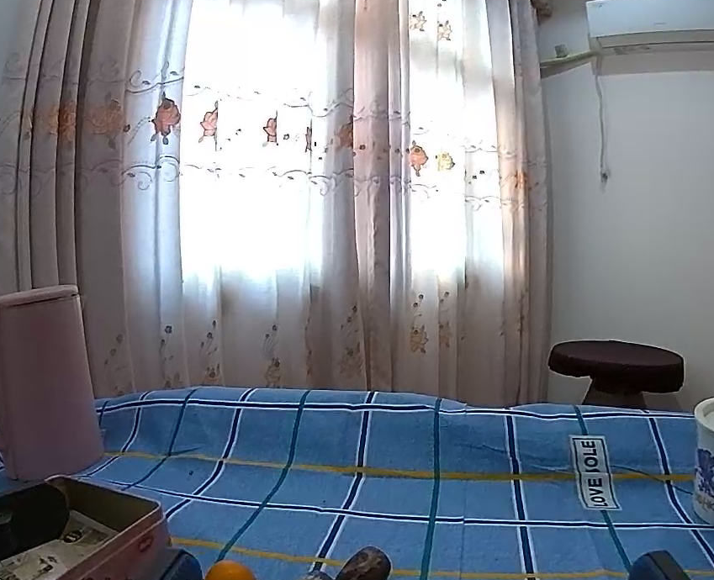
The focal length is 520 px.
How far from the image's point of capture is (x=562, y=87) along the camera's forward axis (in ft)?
8.304

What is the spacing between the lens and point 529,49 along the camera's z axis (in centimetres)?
239.2

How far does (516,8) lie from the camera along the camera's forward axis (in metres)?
2.372

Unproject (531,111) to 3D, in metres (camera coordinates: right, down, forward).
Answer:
(0.836, -0.939, 2.406)

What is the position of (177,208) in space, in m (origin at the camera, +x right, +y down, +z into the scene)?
(-0.452, -0.222, 1.251)

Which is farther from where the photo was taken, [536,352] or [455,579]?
[536,352]

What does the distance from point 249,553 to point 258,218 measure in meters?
1.200

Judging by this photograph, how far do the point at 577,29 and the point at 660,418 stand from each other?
2.672m

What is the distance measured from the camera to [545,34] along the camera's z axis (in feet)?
8.348

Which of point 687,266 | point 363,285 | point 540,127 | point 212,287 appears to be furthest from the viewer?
point 540,127

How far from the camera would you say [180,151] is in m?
1.259

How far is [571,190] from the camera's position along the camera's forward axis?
2.534 metres

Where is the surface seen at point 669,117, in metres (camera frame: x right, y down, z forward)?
(1.482, -0.949, 2.135)

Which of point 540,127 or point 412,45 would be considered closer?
point 412,45

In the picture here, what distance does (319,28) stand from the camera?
1547 millimetres

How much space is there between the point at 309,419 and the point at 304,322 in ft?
3.369

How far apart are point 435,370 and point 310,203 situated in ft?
2.722

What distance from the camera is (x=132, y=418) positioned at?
618 millimetres

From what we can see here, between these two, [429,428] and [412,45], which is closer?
[429,428]

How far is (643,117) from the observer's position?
223.4cm

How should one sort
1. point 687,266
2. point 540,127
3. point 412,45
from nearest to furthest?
point 412,45 < point 687,266 < point 540,127

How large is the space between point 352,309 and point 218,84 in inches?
31.75

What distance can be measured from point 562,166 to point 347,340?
5.525 ft
